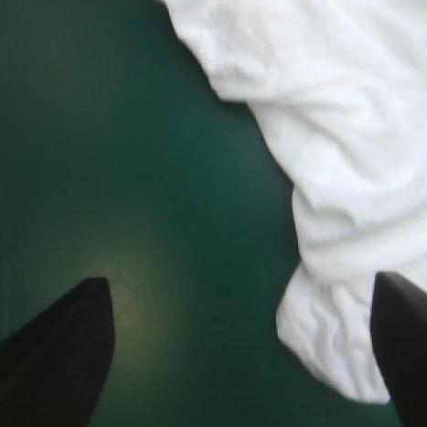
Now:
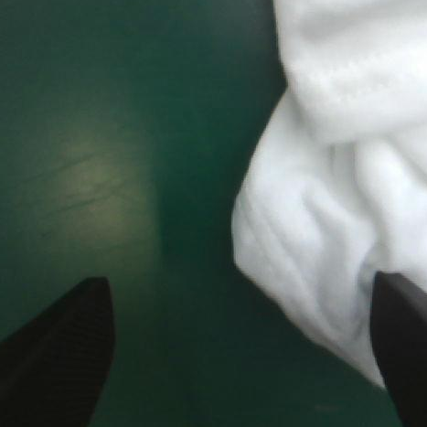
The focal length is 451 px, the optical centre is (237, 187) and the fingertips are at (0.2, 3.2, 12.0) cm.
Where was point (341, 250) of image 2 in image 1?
[325, 329]
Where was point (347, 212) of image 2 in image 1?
[327, 313]
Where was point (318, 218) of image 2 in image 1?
[315, 315]
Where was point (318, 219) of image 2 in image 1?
[315, 316]
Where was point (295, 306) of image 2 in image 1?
[306, 355]
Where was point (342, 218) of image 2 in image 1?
[325, 315]
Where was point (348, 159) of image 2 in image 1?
[328, 291]
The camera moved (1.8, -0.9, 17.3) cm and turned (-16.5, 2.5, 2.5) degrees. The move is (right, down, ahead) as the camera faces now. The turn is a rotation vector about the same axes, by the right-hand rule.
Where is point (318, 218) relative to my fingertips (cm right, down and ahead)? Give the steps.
In image 1: (315, 315)
Lens distortion: too large to triangulate
Depth ≈ 12.1 cm
Right of the camera = (x - centre x) · depth / focal length = (318 - 237) · 12.1 / 451 = 2.2 cm
Down from the camera = (y - centre y) · depth / focal length = (218 - 187) · 12.1 / 451 = 0.8 cm
From the fingertips = (right, down, depth) - fingertips = (2.2, 0.8, 12.1) - (0.2, 3.2, 12.0) = (2.0, -2.4, 0.1) cm
Would the fingertips close on that exact spot? no
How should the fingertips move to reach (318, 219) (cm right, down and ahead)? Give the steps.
In image 1: (315, 316)
Lens distortion: too large to triangulate
Depth ≈ 12.1 cm
Right of the camera = (x - centre x) · depth / focal length = (318 - 237) · 12.1 / 451 = 2.2 cm
Down from the camera = (y - centre y) · depth / focal length = (219 - 187) · 12.1 / 451 = 0.9 cm
From the fingertips = (right, down, depth) - fingertips = (2.2, 0.9, 12.1) - (0.2, 3.2, 12.0) = (2.0, -2.3, 0.1) cm
Would the fingertips close on that exact spot? no
